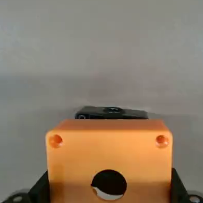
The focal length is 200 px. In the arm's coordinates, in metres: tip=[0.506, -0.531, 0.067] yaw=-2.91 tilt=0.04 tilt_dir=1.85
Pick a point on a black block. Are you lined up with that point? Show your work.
Black block: pixel (111, 113)
Going straight down, the gripper lands at: (113, 172)
Error right in the image ≈ -0.005 m
Error up in the image ≈ 0.037 m
Image right, in the arm's axes = (cos(yaw), sin(yaw)) = (cos(-2.91), sin(-2.91)) = (-0.973, -0.230)
Image up, in the arm's axes = (-sin(yaw), cos(yaw)) = (0.230, -0.973)
Move = error right × image right + error up × image up = -0.005 × (-0.973, -0.230) + 0.037 × (0.230, -0.973) = (0.013, -0.035) m
Target = tip + move = (0.506, -0.531) + (0.013, -0.035) = (0.519, -0.566) m
Length of the move = √(0.013² + (-0.035)²) = 0.037 m
Lined up (within 0.02 m)? 0.037 ≥ 0.02, so no
